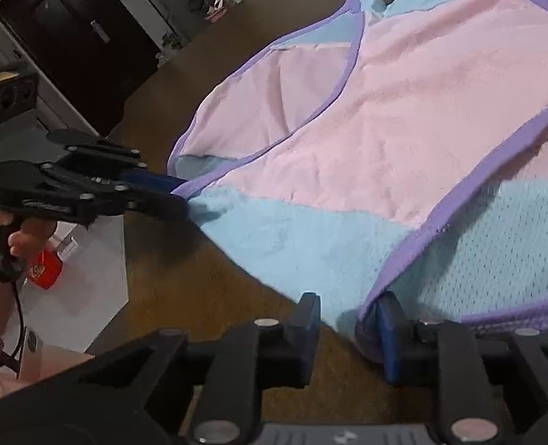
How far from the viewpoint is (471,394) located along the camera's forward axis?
0.064m

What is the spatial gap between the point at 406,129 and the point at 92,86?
15.338ft

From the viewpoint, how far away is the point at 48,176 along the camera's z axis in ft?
0.925

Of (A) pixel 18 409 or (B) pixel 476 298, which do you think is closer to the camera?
(A) pixel 18 409

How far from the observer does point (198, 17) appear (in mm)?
2907

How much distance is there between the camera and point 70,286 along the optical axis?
2.805m

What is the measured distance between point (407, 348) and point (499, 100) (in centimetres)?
16.4

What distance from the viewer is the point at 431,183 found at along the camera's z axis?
0.632 feet

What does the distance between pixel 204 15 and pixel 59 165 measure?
293.9cm

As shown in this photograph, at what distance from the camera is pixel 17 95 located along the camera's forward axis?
0.992 ft

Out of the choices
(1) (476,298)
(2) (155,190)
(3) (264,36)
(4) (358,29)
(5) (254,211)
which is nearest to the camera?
(1) (476,298)

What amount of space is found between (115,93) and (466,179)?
15.382 ft

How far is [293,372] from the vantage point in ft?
0.312

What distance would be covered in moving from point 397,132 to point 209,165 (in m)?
0.194

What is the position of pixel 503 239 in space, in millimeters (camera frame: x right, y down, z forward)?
(86, 7, 151)

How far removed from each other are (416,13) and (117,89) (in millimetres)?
4544

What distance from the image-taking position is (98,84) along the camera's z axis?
423.7 cm

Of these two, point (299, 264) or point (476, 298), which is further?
point (299, 264)

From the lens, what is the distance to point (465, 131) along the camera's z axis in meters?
0.200

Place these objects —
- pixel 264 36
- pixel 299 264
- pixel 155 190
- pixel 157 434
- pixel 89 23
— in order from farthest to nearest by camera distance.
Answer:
pixel 89 23
pixel 264 36
pixel 155 190
pixel 299 264
pixel 157 434

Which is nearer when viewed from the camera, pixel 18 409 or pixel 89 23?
pixel 18 409

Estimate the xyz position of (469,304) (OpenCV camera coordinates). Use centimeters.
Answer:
(6.9, 3.0, 14.5)

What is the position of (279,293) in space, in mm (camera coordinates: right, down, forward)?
(2, 36, 219)
